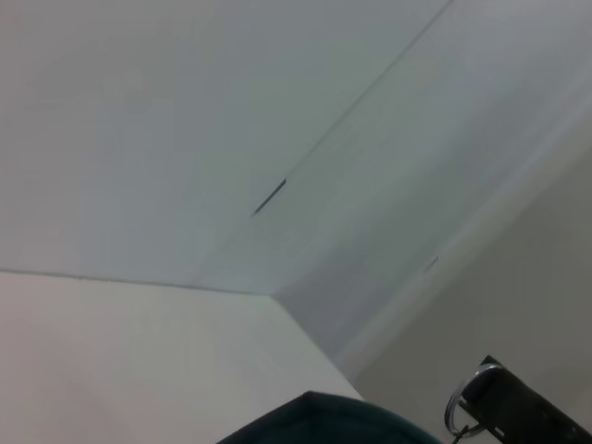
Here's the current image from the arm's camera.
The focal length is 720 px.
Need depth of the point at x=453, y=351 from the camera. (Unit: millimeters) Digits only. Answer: 1610
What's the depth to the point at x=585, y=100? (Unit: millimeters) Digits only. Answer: 1194
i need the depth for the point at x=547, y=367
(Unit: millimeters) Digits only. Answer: 1563
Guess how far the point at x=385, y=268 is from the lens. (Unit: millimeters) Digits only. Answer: 1119
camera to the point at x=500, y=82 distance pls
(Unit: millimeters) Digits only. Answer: 836
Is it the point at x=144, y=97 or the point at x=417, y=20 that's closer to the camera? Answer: point at x=144, y=97
